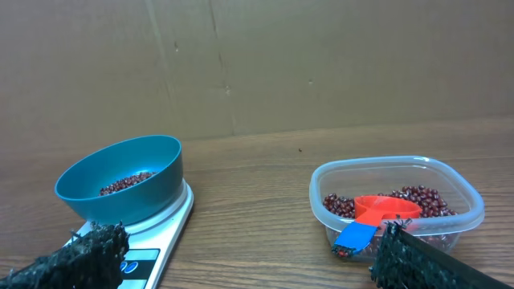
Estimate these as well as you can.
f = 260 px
- How far from the tips of my gripper is the white scale at column 154, row 233 in millimetres? Digits only.
= 292
- How far forward along the approach axis does the blue bowl at column 145, row 153 sit relative to the gripper's fingertips in millimetres? Digits only.
= 321
- Test item: indicate whether the blue bowl at column 145, row 153 is located left or right of the gripper.
= left
